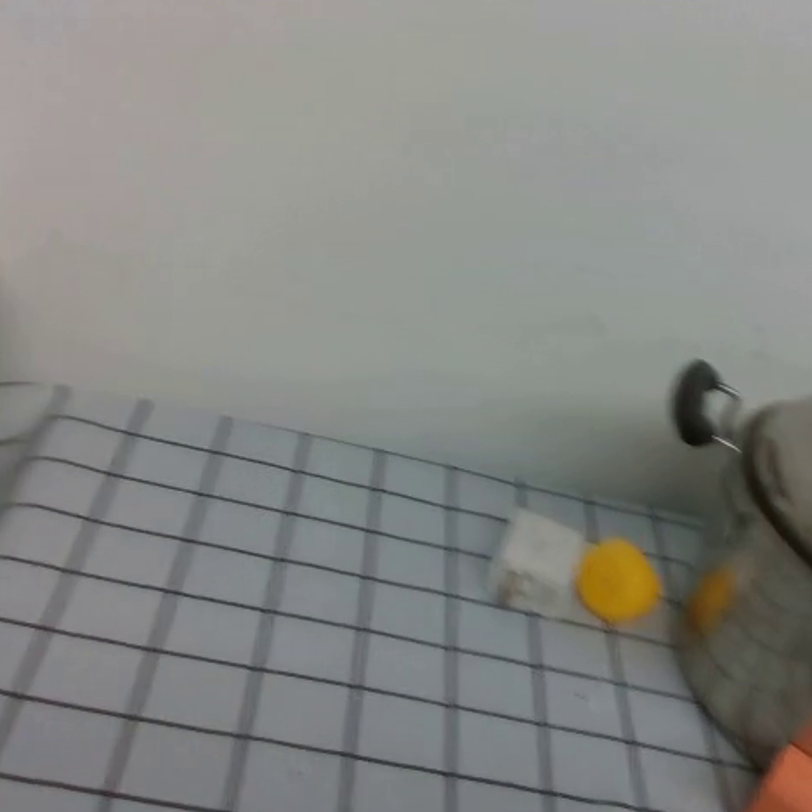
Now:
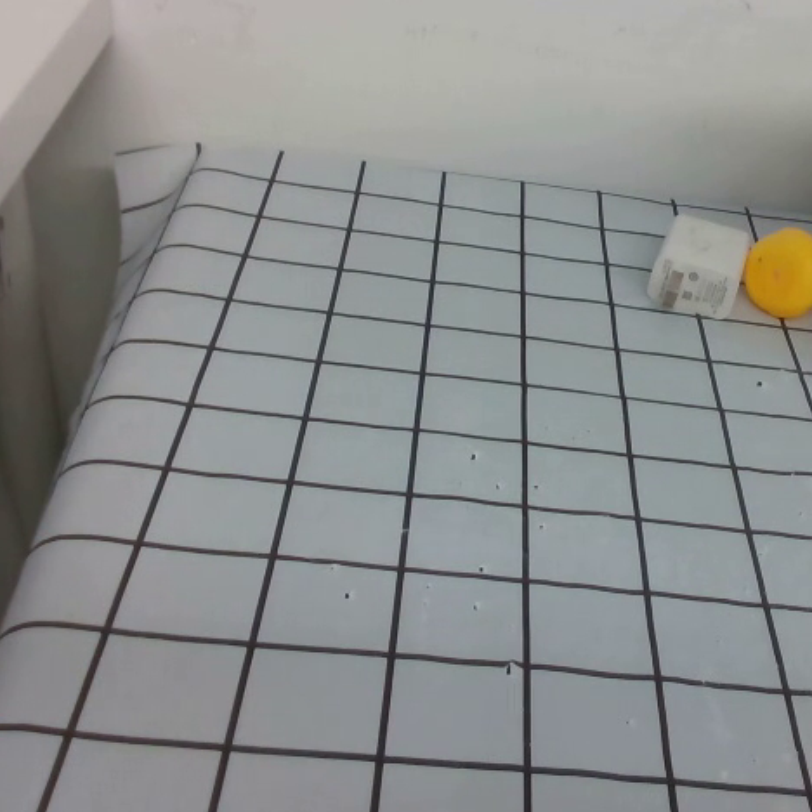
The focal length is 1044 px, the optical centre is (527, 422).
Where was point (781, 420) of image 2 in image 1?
[599, 740]
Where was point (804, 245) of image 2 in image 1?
[629, 559]
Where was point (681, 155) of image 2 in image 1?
[529, 442]
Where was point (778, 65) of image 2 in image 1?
[622, 379]
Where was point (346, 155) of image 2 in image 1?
[210, 408]
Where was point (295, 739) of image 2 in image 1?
out of view
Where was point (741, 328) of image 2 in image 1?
[571, 630]
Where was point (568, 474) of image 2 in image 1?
[390, 796]
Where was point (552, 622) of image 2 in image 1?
out of view
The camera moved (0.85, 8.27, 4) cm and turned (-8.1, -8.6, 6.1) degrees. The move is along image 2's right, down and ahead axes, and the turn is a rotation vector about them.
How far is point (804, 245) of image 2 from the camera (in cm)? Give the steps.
Match in image 1: (629, 559)
Lens distortion: small
Corrected for the turn = (629, 559) rotated by (8.1, 8.6, -6.1) degrees = (796, 392)
Shift in y = 392 − 245 = 147 px
Pixels from centre = 392 − 422 = -30 px
Depth = (focal length × move down − pixels from centre × move ahead) ÷ shift = (1044 × 8.27 − (-30) × 4) ÷ 147 = (8633.88 − (-120)) ÷ 147 = 8753.88 ÷ 147 = 59.6 cm
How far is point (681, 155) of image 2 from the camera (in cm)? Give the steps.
Match in image 1: (529, 442)
Lens distortion: small
Corrected for the turn = (529, 442) rotated by (8.1, 8.6, -6.1) degrees = (682, 284)
Shift in y = 284 − 155 = 129 px
Pixels from centre = 284 − 422 = -138 px
Depth = (focal length × move down − pixels from centre × move ahead) ÷ shift = (1044 × 8.27 − (-138) × 4) ÷ 129 = (8633.88 − (-552)) ÷ 129 = 9185.88 ÷ 129 = 71.2 cm
